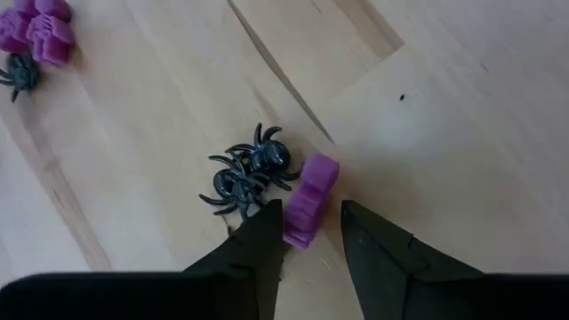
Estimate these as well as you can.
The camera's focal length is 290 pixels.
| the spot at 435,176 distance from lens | 0.102 m |
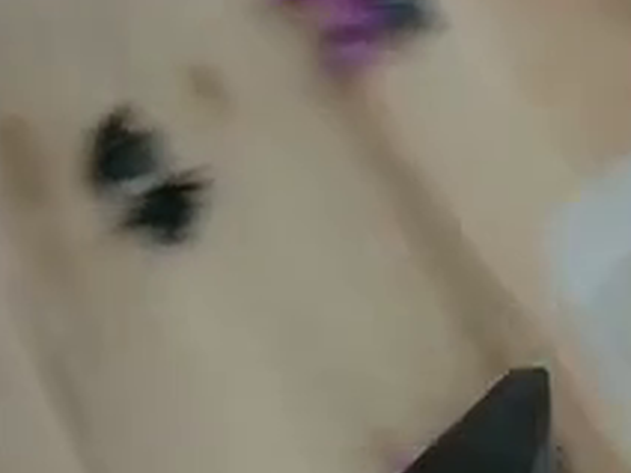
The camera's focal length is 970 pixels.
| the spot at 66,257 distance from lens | 0.338 m |
